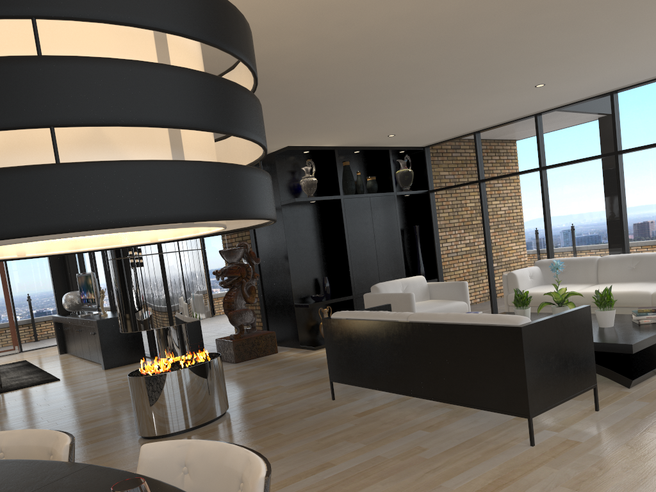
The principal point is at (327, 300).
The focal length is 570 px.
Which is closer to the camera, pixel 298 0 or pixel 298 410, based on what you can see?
pixel 298 0

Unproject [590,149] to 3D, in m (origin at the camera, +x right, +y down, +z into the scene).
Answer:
(3.21, -1.84, 6.92)

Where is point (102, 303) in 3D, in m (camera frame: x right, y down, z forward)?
(-3.49, 0.05, 8.74)

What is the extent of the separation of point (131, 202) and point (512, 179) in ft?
26.1

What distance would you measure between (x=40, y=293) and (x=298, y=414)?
9288mm

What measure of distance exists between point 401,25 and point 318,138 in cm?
354

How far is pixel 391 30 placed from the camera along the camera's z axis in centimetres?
375

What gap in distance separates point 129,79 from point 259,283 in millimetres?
7987

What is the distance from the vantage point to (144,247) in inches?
175

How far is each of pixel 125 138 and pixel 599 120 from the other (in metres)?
7.34

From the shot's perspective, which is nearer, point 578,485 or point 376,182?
point 578,485

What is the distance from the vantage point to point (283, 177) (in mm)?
7768

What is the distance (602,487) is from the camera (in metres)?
2.85

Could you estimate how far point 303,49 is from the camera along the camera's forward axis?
12.8ft

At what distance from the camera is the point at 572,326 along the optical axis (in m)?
3.74

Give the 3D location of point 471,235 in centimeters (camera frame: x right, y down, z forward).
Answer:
(216, -98, 854)

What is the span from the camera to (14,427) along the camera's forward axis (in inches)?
219

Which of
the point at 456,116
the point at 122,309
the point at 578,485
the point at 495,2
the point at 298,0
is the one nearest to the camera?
the point at 578,485

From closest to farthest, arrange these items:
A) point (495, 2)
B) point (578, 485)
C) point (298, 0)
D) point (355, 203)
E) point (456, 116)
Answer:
1. point (578, 485)
2. point (298, 0)
3. point (495, 2)
4. point (456, 116)
5. point (355, 203)

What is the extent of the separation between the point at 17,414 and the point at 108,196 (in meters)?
6.52

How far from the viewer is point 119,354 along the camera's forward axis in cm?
837

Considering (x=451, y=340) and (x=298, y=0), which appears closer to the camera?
(x=298, y=0)

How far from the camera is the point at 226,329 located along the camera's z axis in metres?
8.20
